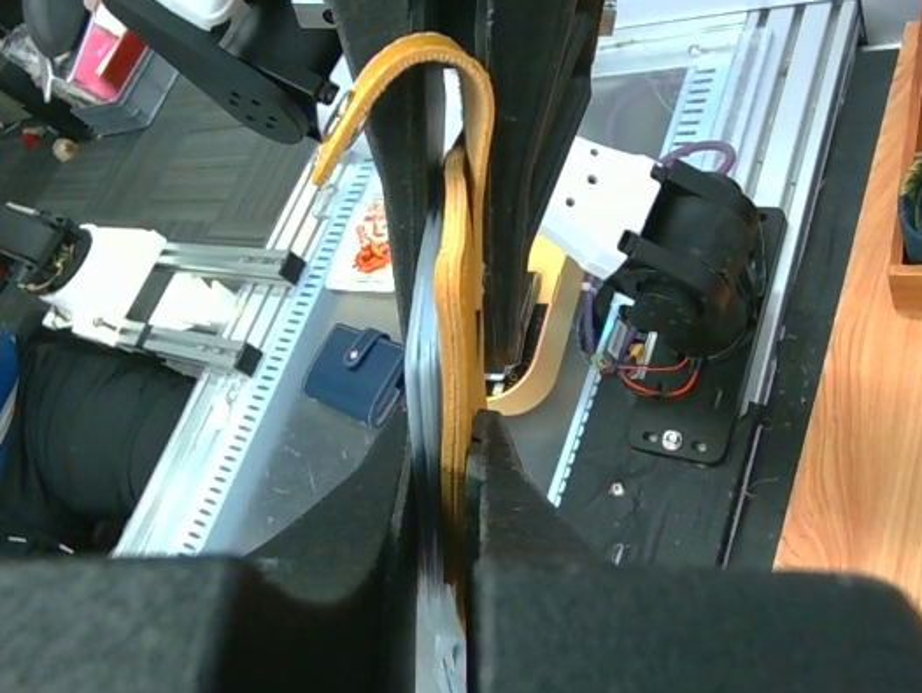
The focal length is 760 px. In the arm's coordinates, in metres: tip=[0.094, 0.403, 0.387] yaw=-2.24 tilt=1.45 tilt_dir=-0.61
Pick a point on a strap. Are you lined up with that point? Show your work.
Strap: pixel (426, 50)
Spot straight below the gripper: (768, 675)
Error right in the picture ≈ 0.022 m, after correcting for the viewing angle (in raw pixels, the point is left of the landing spot)
Error up in the picture ≈ 0.042 m
Picture right, in the arm's axes = (cos(yaw), sin(yaw)) = (cos(-2.24), sin(-2.24)) = (-0.620, -0.784)
Picture up, in the arm's axes = (-sin(yaw), cos(yaw)) = (0.784, -0.620)
Move = error right * picture right + error up * picture up = 0.022 * (-0.620, -0.784) + 0.042 * (0.784, -0.620) = (0.019, -0.043) m
New position = tip + move = (0.094, 0.403) + (0.019, -0.043) = (0.113, 0.360) m
Distance to move = sqrt(0.019^2 + (-0.043)^2) = 0.047 m
Lined up (within 0.02 m)? 0.047 >= 0.02, so no
